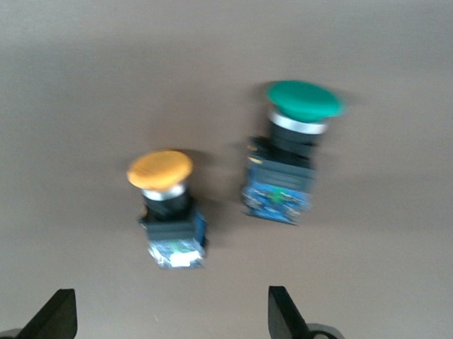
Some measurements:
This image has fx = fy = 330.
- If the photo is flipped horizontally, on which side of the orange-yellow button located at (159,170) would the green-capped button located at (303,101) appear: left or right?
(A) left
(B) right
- A
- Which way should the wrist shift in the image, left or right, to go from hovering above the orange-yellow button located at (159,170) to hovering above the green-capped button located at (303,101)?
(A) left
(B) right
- B
